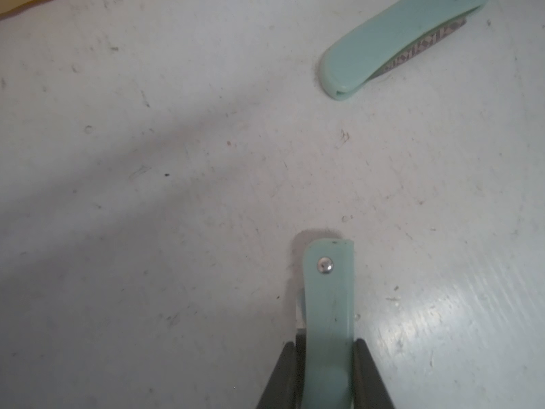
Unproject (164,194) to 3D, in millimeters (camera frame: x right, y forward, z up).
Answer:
(-49, 118, 4)

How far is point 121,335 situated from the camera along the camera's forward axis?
0.108 m

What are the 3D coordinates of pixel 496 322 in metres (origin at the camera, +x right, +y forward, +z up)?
(0.093, 0.078, -0.046)

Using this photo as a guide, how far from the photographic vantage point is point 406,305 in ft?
0.285

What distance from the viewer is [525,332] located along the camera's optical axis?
0.248ft

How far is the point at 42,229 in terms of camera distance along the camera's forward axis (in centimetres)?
12.5

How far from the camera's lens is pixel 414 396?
8.0 centimetres

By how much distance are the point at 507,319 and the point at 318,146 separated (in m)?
0.107

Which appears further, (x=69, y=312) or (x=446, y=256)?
(x=69, y=312)

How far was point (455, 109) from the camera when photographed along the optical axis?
0.324 ft

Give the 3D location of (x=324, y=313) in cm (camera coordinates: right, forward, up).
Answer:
(1.9, 8.0, -3.8)

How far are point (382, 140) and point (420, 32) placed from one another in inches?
2.02

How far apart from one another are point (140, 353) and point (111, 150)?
8.9 cm

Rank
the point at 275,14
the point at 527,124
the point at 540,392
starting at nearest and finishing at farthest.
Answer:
the point at 540,392, the point at 527,124, the point at 275,14

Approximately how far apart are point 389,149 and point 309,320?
79 mm

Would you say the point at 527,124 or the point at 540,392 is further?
the point at 527,124

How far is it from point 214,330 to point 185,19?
0.147m

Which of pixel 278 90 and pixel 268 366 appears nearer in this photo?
pixel 268 366

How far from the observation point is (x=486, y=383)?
7.5 cm

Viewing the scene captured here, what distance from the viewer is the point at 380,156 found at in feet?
0.331

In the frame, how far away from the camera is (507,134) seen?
0.092 m

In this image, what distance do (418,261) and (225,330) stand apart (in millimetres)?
88

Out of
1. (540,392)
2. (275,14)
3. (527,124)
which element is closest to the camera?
(540,392)
